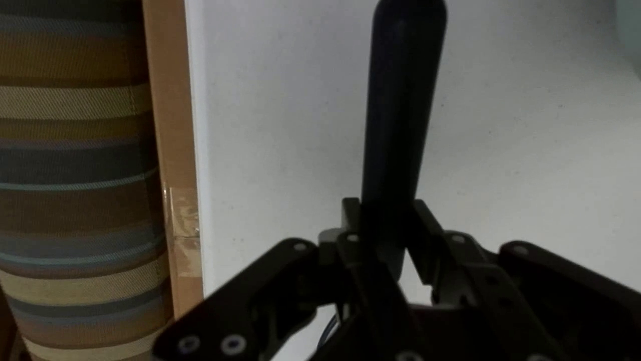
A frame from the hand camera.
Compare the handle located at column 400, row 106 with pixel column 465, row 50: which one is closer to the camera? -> I'd say the handle located at column 400, row 106.
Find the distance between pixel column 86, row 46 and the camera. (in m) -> I'd say 0.207 m.
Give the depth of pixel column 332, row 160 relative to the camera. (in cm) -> 19.0 cm from the camera.
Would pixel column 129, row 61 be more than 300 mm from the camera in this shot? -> No.
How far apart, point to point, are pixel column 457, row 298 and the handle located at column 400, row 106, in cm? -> Straight line: 6.4 cm.
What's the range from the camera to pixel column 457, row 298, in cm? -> Estimated at 11.2 cm.
